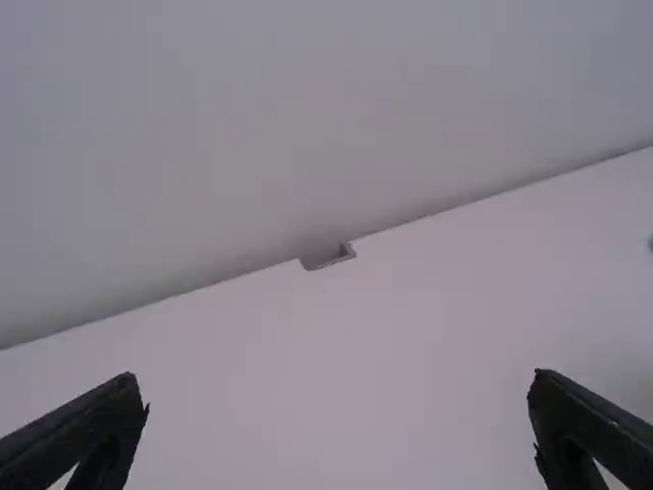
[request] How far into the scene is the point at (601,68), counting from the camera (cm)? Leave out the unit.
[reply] 57.2
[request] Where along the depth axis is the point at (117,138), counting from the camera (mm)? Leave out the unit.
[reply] 358
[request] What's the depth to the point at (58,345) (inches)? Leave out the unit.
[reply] 15.6
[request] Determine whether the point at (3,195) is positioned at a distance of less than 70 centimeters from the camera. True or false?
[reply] true
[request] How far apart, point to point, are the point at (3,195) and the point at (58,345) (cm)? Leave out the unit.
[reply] 15.3
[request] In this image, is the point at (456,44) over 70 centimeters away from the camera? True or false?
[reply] false
